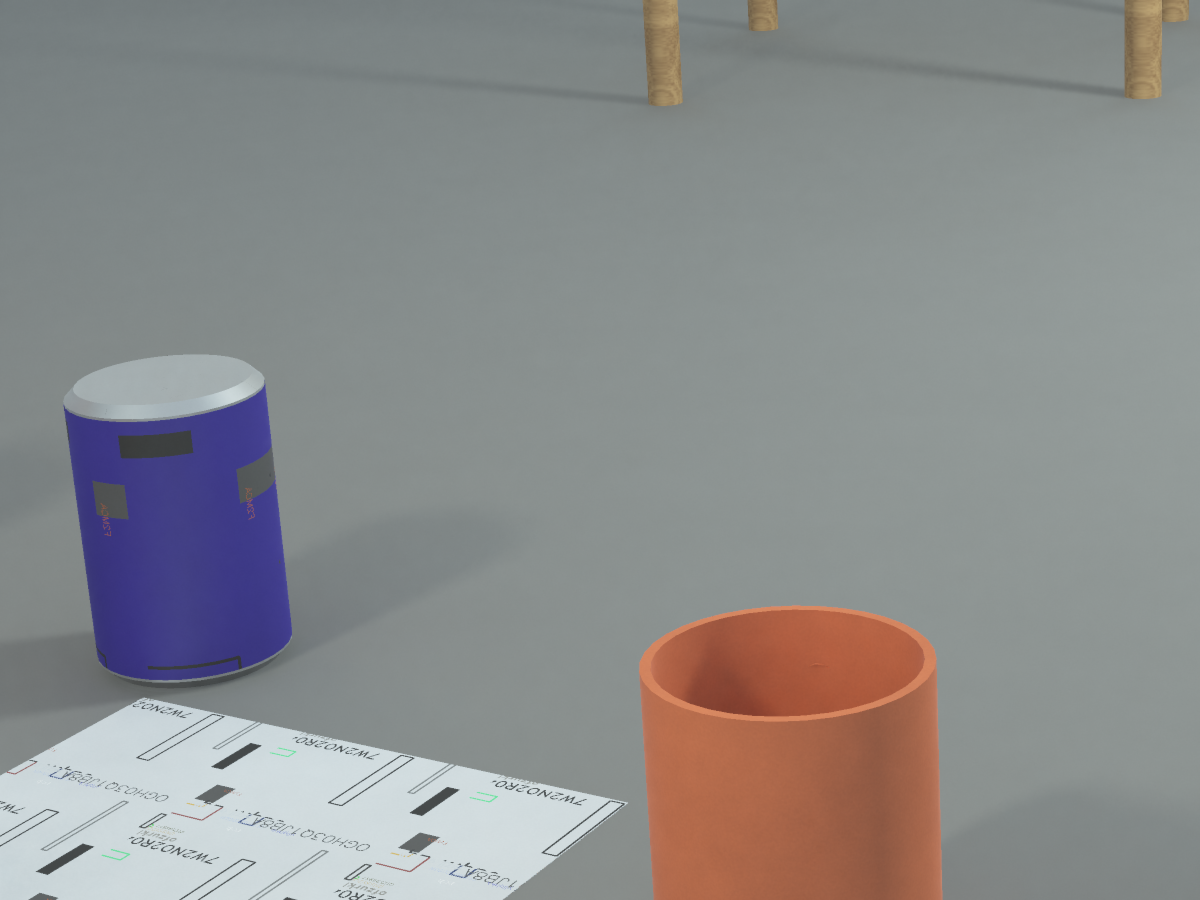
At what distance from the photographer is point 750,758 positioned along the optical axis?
626 mm

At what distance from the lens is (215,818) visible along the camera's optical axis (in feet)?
2.71

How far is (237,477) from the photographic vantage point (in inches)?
36.07

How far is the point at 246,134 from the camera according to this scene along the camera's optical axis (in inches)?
79.79

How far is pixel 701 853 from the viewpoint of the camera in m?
0.64

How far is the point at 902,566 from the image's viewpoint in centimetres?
100.5

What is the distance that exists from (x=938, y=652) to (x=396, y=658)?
202 millimetres

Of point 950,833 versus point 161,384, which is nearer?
point 950,833

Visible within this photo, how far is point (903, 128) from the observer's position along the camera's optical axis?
1.87 meters

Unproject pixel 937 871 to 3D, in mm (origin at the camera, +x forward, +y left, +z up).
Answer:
(662, -89, -111)

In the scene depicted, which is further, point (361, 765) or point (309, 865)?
point (361, 765)

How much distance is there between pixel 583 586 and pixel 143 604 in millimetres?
182

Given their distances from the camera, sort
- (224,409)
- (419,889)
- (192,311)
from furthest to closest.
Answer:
(192,311) → (224,409) → (419,889)

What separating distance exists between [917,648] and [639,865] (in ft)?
0.50

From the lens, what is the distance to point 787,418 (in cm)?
120.4

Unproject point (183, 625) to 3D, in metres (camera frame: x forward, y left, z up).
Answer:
(0.921, 0.153, -0.064)

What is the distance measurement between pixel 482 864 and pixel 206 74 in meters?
1.66

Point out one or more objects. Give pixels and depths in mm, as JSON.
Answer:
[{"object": "can", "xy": [179, 519], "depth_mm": 909}]
